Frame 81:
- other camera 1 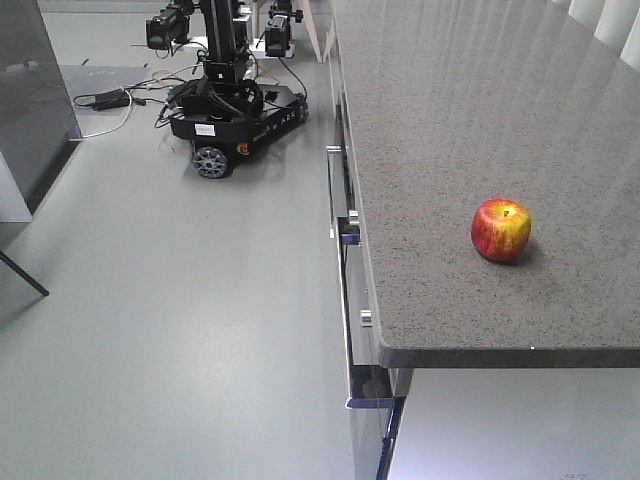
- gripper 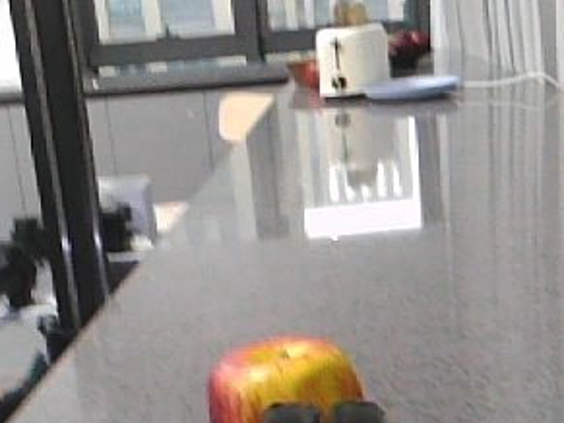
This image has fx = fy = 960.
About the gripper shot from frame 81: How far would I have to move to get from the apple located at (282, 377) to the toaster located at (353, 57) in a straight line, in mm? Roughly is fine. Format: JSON {"result_mm": 1901}
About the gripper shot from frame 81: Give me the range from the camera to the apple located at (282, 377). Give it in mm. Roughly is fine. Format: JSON {"result_mm": 395}
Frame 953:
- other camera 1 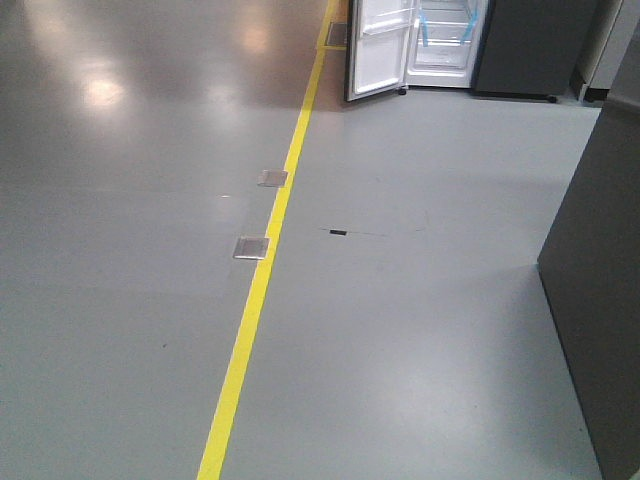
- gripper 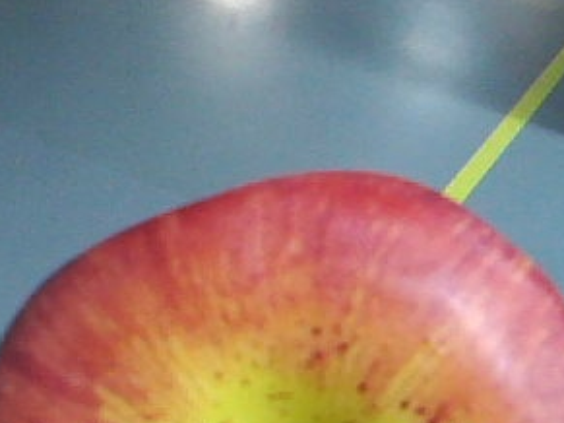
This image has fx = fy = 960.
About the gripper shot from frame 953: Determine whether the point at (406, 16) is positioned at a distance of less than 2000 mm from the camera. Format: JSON {"result": false}
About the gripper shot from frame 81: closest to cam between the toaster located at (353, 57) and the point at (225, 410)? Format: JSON {"result": "point at (225, 410)"}
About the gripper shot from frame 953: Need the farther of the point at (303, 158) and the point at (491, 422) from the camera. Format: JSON {"result": "point at (303, 158)"}
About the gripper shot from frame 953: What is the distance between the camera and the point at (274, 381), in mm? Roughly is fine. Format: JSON {"result_mm": 88}
